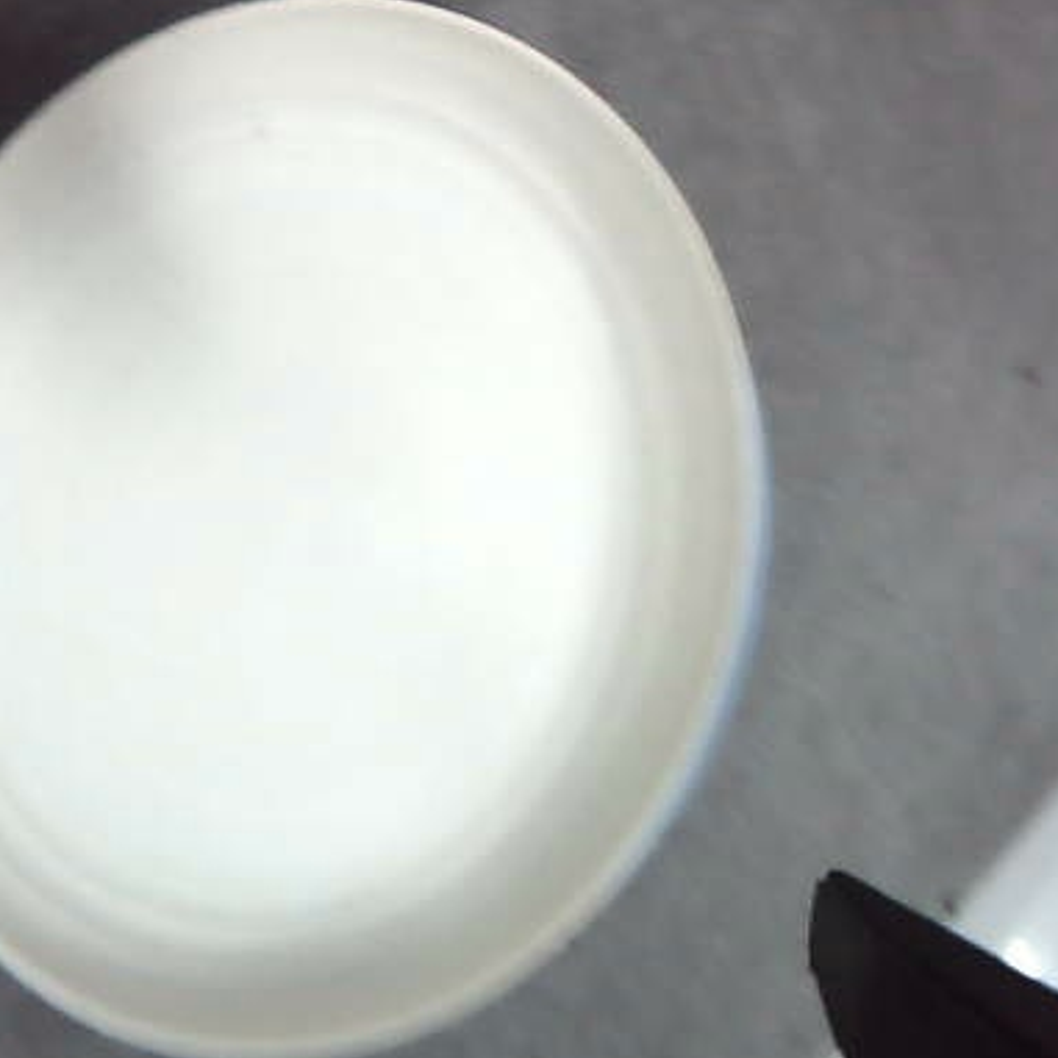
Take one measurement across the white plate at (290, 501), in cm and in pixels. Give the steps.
Physical size ≈ 21.5 cm
Opposite edges: (100, 1032), (500, 34)
Apparent size = √((500 - 100)² + (1032 - 34)²) = 1075 px
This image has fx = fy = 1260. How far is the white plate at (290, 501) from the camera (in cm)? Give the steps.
Depth = focal length · physical size / apparent size = 1260 · 21.5 / 1075 = 25.2 cm
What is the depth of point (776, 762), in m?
0.35
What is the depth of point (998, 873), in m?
0.40
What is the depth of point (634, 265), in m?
0.29
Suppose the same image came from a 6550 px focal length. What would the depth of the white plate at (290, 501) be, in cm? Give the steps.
Depth = focal length · physical size / apparent size = 6550 · 21.5 / 1075 = 131.0 cm
